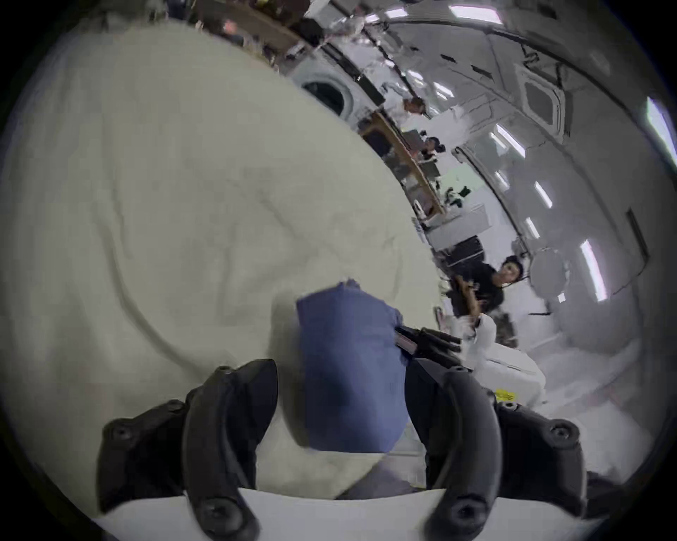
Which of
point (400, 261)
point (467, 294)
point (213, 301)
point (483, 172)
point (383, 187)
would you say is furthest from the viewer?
point (483, 172)

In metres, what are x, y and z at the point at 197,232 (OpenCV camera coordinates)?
(-0.104, -0.028, 0.124)

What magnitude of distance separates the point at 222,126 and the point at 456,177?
18.214 ft

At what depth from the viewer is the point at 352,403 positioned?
4.72 inches

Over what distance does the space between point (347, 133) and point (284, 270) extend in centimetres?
73.9

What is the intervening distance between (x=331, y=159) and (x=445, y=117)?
717.1cm

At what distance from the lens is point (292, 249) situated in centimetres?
19.9

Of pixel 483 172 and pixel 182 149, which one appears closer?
pixel 182 149

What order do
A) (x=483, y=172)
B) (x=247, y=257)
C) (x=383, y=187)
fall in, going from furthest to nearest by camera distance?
1. (x=483, y=172)
2. (x=383, y=187)
3. (x=247, y=257)

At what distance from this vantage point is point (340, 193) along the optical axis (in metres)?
0.349

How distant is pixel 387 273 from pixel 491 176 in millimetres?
7557

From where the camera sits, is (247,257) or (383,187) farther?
(383,187)

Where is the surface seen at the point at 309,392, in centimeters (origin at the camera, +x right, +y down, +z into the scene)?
(-2.2, 9.2, 13.4)

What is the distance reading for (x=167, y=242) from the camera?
0.102 metres

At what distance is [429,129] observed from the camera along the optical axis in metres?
4.863

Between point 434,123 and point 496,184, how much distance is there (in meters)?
2.863

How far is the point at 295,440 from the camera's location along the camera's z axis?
0.392 ft

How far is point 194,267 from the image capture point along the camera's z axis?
0.379ft

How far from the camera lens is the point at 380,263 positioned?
0.367 m

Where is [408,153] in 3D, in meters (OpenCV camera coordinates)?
(0.560, -0.950, 1.377)

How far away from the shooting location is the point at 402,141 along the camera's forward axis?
1317mm

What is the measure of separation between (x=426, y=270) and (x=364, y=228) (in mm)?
426

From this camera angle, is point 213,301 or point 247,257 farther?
point 247,257
